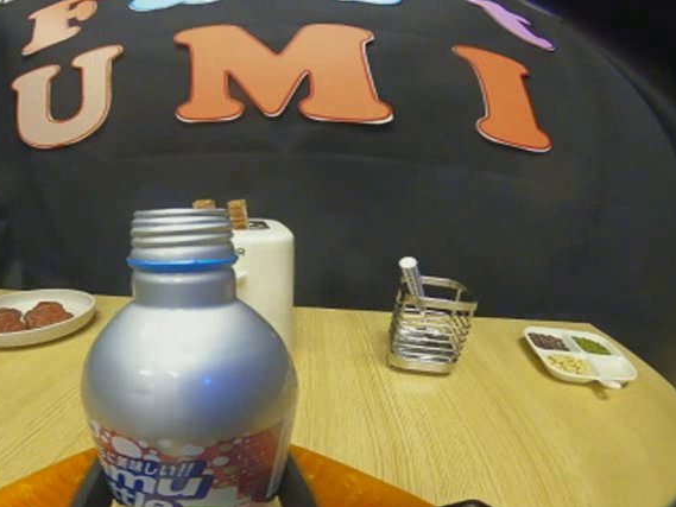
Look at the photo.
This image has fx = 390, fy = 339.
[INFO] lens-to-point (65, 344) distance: 12.3 in
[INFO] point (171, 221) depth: 3.5 in
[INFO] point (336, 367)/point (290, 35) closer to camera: Point (336, 367)
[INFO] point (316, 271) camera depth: 26.4 in
